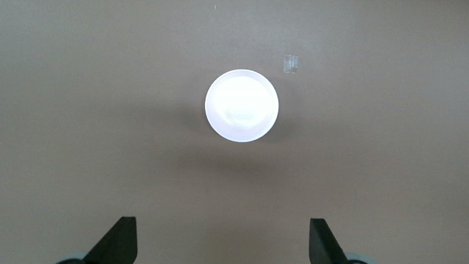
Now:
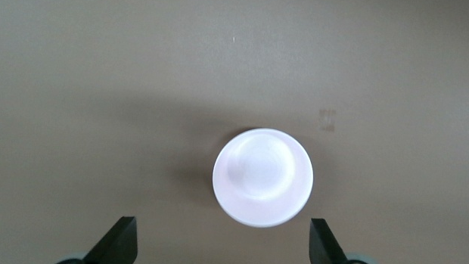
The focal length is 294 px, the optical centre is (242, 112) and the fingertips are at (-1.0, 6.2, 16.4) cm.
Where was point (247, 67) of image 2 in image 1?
[227, 27]
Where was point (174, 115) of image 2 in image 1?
[174, 68]
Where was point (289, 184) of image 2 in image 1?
[263, 113]
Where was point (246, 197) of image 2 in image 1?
[233, 125]
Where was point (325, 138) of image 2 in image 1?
[290, 78]
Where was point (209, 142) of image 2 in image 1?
[201, 92]
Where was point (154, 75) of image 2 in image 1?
[158, 39]
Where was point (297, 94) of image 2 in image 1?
[266, 45]
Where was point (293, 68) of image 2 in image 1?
[262, 25]
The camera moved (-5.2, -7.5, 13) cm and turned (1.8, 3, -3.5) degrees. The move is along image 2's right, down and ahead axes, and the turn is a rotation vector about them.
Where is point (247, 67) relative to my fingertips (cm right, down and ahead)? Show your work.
Same point in image 1: (227, 27)
Lens distortion: small
With the camera's turn undone = (227, 27) rotated by (-1.8, -3, 3.5) degrees = (217, 35)
Disparity in y = 35 - 67 = -32 px
Pixels from centre = 35 - 112 = -77 px
Depth = (focal length · move down - pixels from centre · move ahead) / disparity = (294 · (-7.5) - (-77) · 13) / (-32) = (-2205 - (-1001)) / (-32) = -1204 / (-32) = 37.6 cm
Right of the camera = (x - centre x) · depth / focal length = (247 - 242) · 37.6 / 294 = 0.6 cm
Down from the camera = (y - centre y) · depth / focal length = (67 - 112) · 37.6 / 294 = -5.8 cm
Offset = (right, down, depth) - fingertips = (0.6, -5.8, 37.6) - (-1.0, 6.2, 16.4) = (1.6, -12.0, 21.2) cm
Between the fingers? no
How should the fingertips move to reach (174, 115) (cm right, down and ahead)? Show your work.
Same point in image 1: (174, 68)
Lens distortion: small
With the camera's turn undone = (174, 68) rotated by (-1.8, -3, 3.5) degrees = (160, 72)
Disparity in y = 72 - 115 = -43 px
Pixels from centre = 72 - 112 = -40 px
Depth = (focal length · move down - pixels from centre · move ahead) / disparity = (294 · (-7.5) - (-40) · 13) / (-43) = (-2205 - (-520)) / (-43) = -1685 / (-43) = 39.2 cm
Right of the camera = (x - centre x) · depth / focal length = (174 - 242) · 39.2 / 294 = -9.1 cm
Down from the camera = (y - centre y) · depth / focal length = (115 - 112) · 39.2 / 294 = 0.4 cm
Offset = (right, down, depth) - fingertips = (-9.1, 0.4, 39.2) - (-1.0, 6.2, 16.4) = (-8.1, -5.8, 22.8) cm
Between the fingers? no
